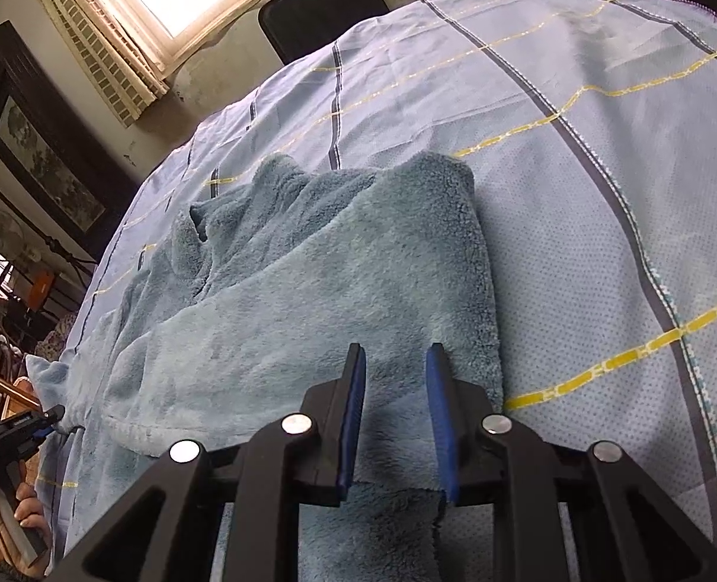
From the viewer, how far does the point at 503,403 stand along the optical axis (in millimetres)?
125

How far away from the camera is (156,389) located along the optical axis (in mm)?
213

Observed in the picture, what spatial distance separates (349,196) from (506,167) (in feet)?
0.305

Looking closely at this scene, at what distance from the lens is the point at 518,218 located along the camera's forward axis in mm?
164

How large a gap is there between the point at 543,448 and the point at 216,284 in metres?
0.236

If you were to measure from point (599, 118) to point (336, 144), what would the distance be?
0.217m

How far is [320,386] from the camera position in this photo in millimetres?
102

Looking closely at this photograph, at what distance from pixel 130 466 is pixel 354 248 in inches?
9.05

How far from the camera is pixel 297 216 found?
23.1cm

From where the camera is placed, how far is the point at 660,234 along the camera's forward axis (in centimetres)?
11.6

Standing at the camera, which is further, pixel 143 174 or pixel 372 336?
pixel 143 174

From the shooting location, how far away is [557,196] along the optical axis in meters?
0.157

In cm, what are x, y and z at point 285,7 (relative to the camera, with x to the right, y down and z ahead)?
(-28.6, -98.7, 98.4)

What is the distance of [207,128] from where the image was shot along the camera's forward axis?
597mm

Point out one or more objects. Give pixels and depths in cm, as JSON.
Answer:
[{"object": "garment", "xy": [309, 305], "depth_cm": 17.4}, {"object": "bedspread", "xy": [634, 114], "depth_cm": 15.1}]

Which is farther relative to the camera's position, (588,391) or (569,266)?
(569,266)

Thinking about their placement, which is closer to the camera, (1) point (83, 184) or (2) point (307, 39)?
(2) point (307, 39)

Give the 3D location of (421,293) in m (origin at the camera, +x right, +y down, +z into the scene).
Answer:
(0.024, 0.001, 0.139)
